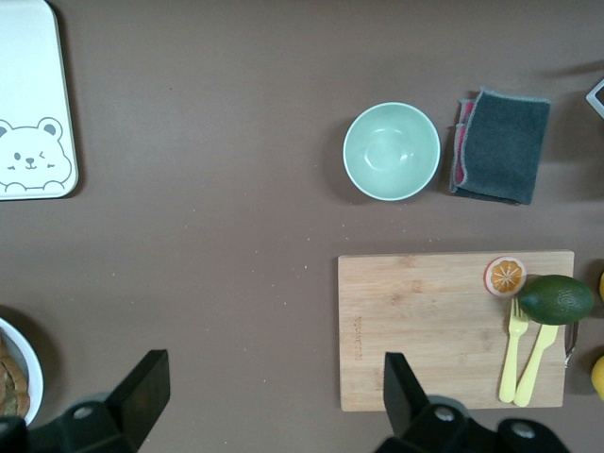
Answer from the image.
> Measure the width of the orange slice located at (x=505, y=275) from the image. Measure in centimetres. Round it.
6 cm, roughly.
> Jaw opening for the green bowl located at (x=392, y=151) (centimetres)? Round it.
Looks like 12 cm.
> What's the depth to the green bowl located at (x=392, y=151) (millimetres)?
It's 490 mm away.
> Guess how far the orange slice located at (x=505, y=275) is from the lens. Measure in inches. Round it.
It's about 20 in away.
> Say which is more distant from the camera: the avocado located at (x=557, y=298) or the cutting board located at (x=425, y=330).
The cutting board is further away.
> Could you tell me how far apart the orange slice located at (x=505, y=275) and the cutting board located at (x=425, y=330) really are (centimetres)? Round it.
Best guess: 14 cm.
